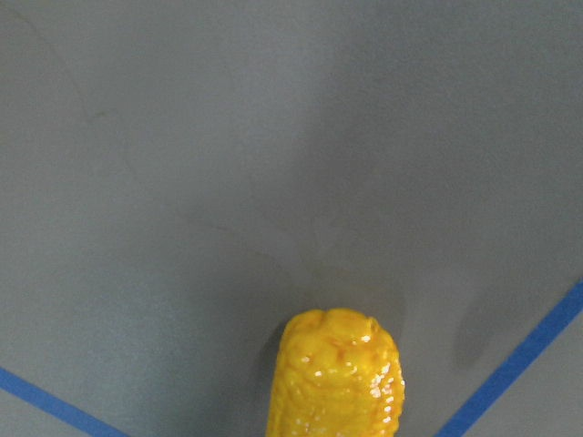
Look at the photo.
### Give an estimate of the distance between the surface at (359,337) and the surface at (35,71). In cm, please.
Roughly 14.3 cm in a straight line.

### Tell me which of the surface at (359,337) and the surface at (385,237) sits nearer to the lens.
It looks like the surface at (359,337) is nearer.

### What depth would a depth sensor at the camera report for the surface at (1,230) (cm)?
Approximately 16.3 cm.

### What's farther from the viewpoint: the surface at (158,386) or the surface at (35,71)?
the surface at (158,386)

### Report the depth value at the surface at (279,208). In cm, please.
It's about 15.6 cm away.

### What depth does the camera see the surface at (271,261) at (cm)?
16.2 cm or so.

